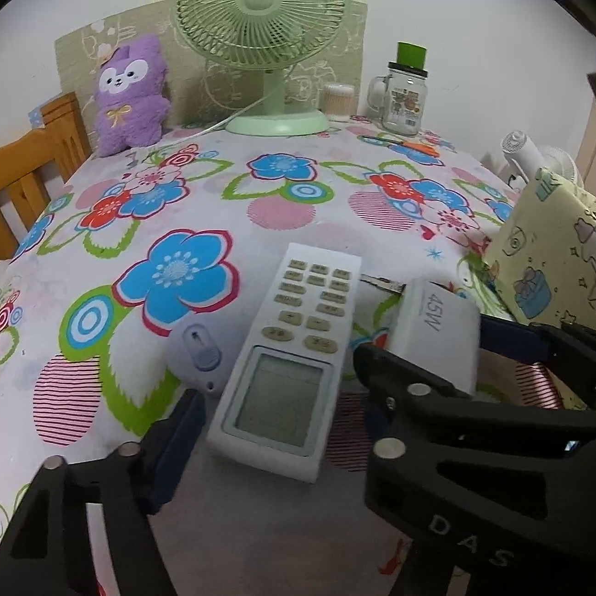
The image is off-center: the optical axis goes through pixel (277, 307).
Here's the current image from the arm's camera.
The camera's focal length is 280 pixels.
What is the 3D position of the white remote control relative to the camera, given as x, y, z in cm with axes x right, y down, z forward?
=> -0.4, 3.7, 10.1
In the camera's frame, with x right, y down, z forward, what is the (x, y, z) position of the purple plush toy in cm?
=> -23.0, -32.8, 29.3
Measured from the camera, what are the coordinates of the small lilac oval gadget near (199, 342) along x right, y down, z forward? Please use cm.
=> -4.0, 1.1, 13.0
